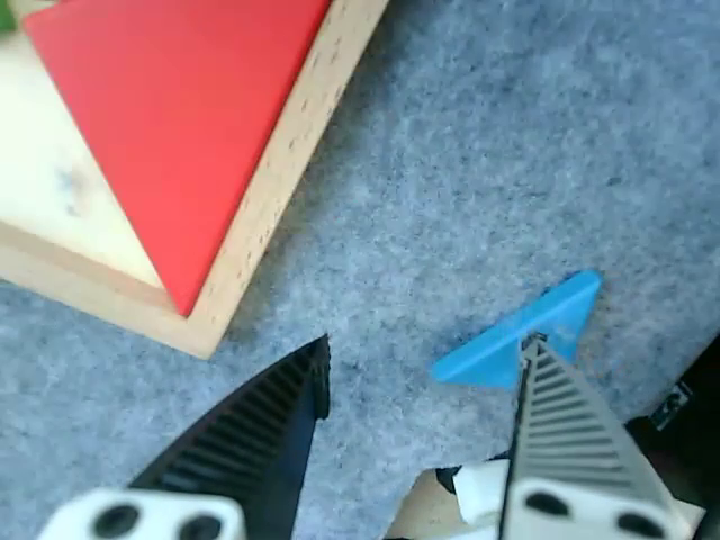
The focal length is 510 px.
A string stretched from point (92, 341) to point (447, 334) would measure 96 millimetres.
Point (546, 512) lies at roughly 72 millimetres from the camera.
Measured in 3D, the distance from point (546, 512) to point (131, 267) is 103 millimetres.
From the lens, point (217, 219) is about 112 millimetres away.
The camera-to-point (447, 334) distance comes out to 135 millimetres.
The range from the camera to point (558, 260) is 124 millimetres.
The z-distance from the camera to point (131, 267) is 124 millimetres.
